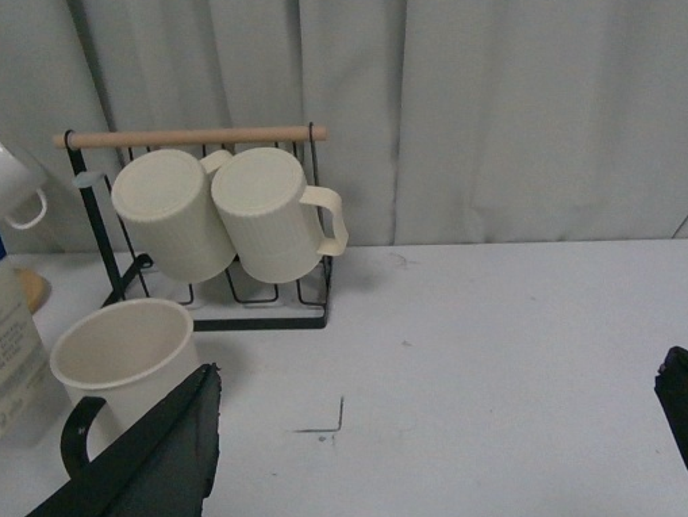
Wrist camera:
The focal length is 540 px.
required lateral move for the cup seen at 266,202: Left
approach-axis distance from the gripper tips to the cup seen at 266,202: 299 millimeters
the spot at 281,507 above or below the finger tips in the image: Below
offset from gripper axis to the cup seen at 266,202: 91 millimeters to the left; 108 millimeters down
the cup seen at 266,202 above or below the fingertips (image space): Above
